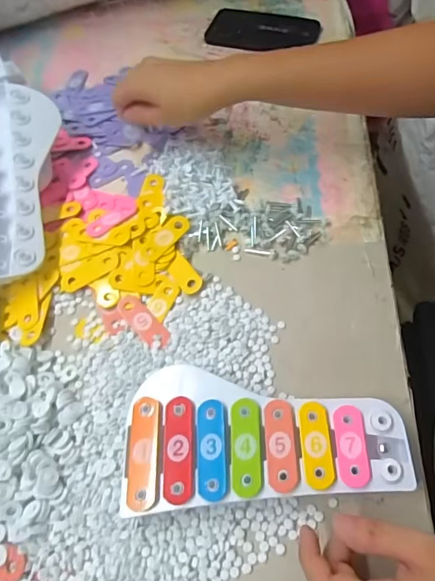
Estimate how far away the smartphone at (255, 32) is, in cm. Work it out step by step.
Edges: (208, 25), (320, 38)
True size across the view: about 16.4 cm
Size in the image = sqrt((320 - 208)^2 + (38 - 25)^2) = 113 px
Focal length: about 430 px
Depth = focal length * true size / size in the image = 430 * 16.4 / 113 = 62.4 cm
